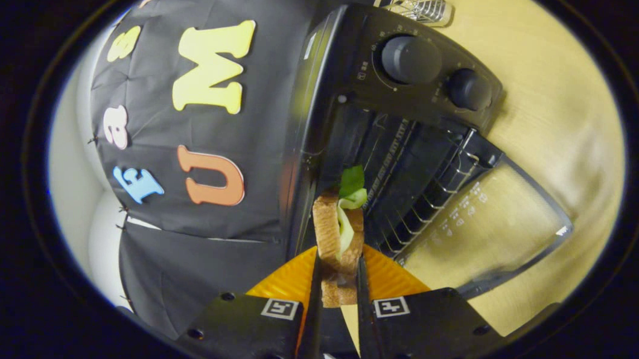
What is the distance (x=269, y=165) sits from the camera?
67.5cm

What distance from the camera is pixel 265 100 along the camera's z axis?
0.535 metres

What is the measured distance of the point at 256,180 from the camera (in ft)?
2.356

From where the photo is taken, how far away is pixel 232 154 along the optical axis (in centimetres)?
65.1

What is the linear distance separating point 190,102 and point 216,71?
158 millimetres

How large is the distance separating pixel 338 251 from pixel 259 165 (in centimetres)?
60.7

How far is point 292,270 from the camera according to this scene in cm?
11.0

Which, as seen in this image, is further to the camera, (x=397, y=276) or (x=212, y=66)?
(x=212, y=66)

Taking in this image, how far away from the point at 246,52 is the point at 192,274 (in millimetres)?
1176

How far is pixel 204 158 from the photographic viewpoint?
661 mm

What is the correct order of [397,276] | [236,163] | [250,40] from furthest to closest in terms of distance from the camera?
[236,163] > [250,40] > [397,276]

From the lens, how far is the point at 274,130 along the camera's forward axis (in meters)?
0.595

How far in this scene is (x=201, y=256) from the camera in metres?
0.873

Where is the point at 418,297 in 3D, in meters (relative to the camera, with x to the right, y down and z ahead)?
(0.041, 0.060, 0.063)

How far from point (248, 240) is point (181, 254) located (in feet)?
1.502

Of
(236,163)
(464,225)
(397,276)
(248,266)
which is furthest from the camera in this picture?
(248,266)

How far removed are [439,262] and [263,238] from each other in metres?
0.872

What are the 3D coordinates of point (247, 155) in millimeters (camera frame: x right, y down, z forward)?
(-253, -92, 653)

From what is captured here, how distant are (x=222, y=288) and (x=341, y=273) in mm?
1006

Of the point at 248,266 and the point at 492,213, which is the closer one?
the point at 492,213

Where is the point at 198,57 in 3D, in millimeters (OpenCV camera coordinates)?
(-413, -447, 426)

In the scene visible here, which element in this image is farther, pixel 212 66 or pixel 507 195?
pixel 212 66

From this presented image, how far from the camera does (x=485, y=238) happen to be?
152 mm
